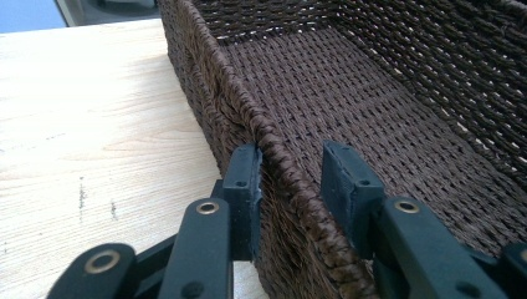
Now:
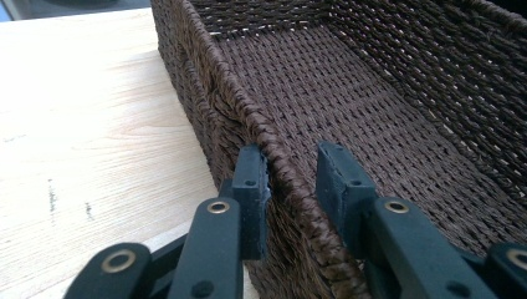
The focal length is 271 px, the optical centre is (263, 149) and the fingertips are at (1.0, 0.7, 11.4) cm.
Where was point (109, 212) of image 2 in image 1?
[132, 213]
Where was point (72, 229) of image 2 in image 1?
[97, 228]
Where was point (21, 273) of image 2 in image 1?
[48, 266]
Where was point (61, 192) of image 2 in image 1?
[90, 190]
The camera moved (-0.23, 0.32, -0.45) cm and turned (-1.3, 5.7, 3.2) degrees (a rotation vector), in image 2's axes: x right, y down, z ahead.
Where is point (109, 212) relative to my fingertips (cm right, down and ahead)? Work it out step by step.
In image 1: (132, 213)
Lens distortion: small
With the camera's turn undone = (132, 213) rotated by (1.3, -5.7, -3.2) degrees = (102, 218)
Disparity in x = 102 − 109 = -7 px, too small to triangulate
Depth ≈ 19.1 cm
Right of the camera ≈ -11.0 cm
Down from the camera ≈ 4.5 cm
Offset = (right, down, depth) − fingertips = (-11.0, 4.5, 19.1) − (1.0, 0.7, 11.4) = (-12.0, 3.8, 7.7) cm
Is that point where the fingertips would close? no
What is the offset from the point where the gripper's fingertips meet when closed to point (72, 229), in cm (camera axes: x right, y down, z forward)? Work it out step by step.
In image 1: (97, 228)
Lens distortion: small
With the camera's turn undone = (97, 228) rotated by (1.3, -5.7, -3.2) degrees = (64, 237)
Disparity in x = 64 − 72 = -8 px, too small to triangulate
Depth ≈ 18.0 cm
Right of the camera ≈ -12.9 cm
Down from the camera ≈ 5.4 cm
Offset = (right, down, depth) − fingertips = (-12.9, 5.4, 18.0) − (1.0, 0.7, 11.4) = (-13.9, 4.7, 6.6) cm
Is that point where the fingertips would close? no
